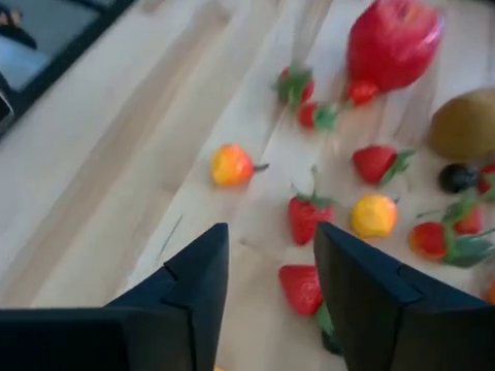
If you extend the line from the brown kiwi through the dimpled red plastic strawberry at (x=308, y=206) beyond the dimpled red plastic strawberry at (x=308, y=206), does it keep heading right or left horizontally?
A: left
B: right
A
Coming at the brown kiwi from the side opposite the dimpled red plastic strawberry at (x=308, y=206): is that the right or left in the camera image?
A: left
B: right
B
